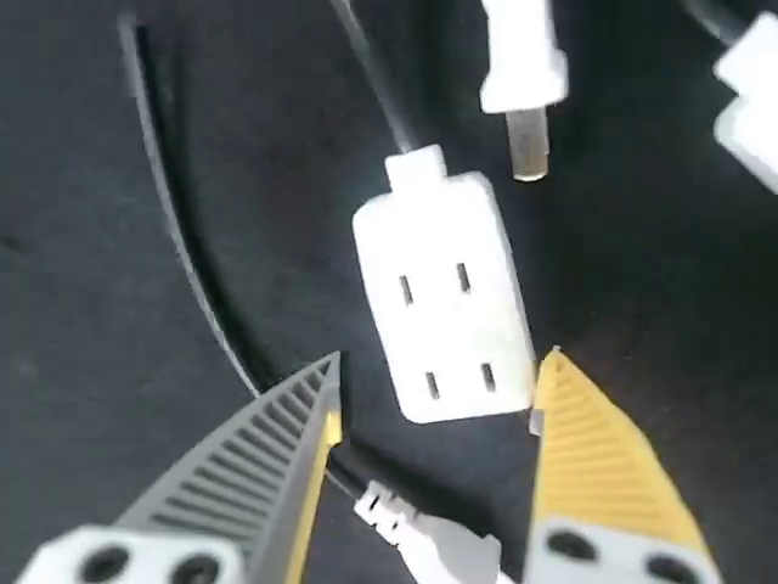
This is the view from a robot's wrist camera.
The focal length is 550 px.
- If y grows downward from the top of the photo, does the loose white plug seen at (523, 73) have a bigger y than the white outlet block seen at (443, 310)?
- no
- With pixel columns counted from the left edge, is the loose white plug seen at (523, 73)'s column minus the centre column positive or negative?
- positive
- In pixel coordinates with the origin at the top-left and y increasing downward, which has the smaller y value: the white outlet block seen at (443, 310) or the loose white plug seen at (523, 73)?
- the loose white plug
